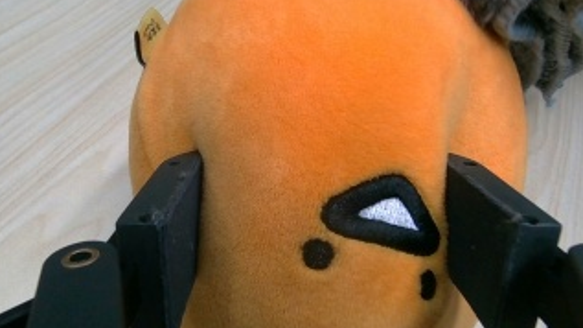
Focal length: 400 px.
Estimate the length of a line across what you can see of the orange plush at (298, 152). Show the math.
Actual size ≈ 10.1 cm
Edges: (131, 152), (525, 152)
Size in pixels = 525 - 131 = 394 px
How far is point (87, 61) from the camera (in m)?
0.225
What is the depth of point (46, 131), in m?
0.192
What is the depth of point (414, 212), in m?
0.081
